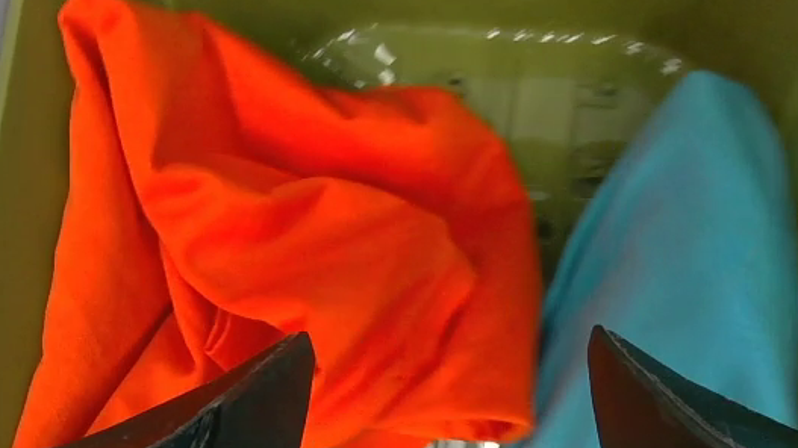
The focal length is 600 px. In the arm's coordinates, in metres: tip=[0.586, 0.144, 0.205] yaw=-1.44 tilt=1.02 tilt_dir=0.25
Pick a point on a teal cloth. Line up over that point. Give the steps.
Teal cloth: at (682, 259)
Where the gripper would land: (487, 348)
Error right in the picture ≈ 0.067 m
Error up in the picture ≈ 0.029 m
Picture right, in the arm's axes = (cos(yaw), sin(yaw)) = (cos(-1.44), sin(-1.44)) = (0.130, -0.991)
Picture up, in the arm's axes = (-sin(yaw), cos(yaw)) = (0.991, 0.130)
Move = error right · picture right + error up · picture up = 0.067 · (0.130, -0.991) + 0.029 · (0.991, 0.130) = (0.037, -0.063) m
Target = tip + move = (0.586, 0.144) + (0.037, -0.063) = (0.623, 0.081) m
Length of the move = √(0.037² + (-0.063)²) = 0.073 m
Lined up before moving (within 0.02 m)? 0.073 ≥ 0.02, so no
